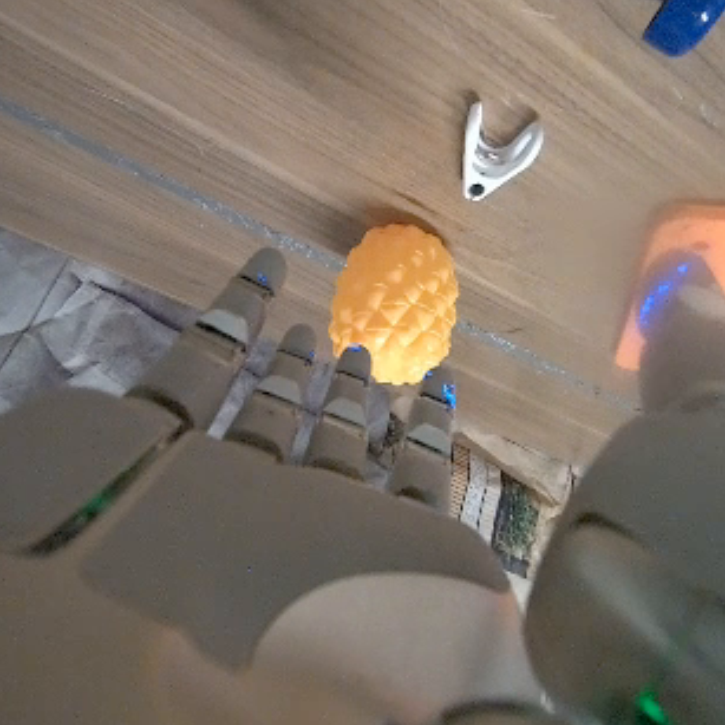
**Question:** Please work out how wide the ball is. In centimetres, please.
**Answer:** 7.6 cm

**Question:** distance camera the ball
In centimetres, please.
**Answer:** 31.4 cm

